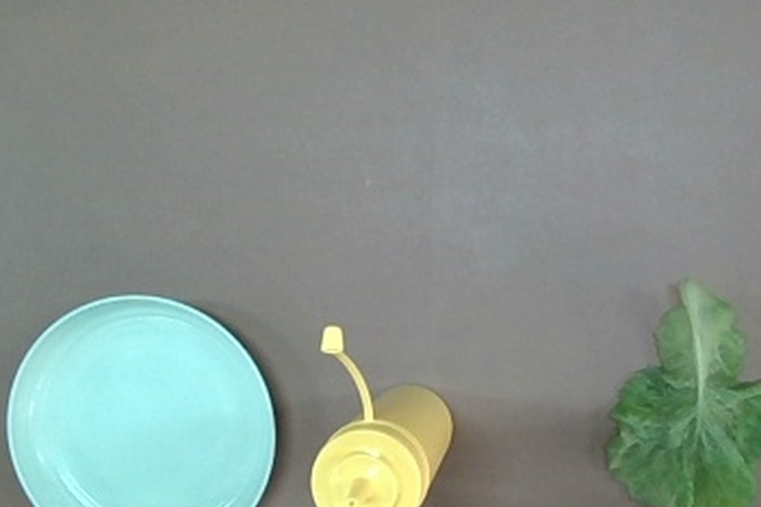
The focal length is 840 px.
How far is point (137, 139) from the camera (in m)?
0.613
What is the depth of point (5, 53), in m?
0.611
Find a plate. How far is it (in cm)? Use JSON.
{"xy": [139, 408], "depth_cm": 62.1}
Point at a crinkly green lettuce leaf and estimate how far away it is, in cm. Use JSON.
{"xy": [692, 427], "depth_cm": 59.7}
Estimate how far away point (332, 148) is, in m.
0.607
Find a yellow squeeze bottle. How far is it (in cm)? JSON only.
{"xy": [376, 471], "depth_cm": 44.8}
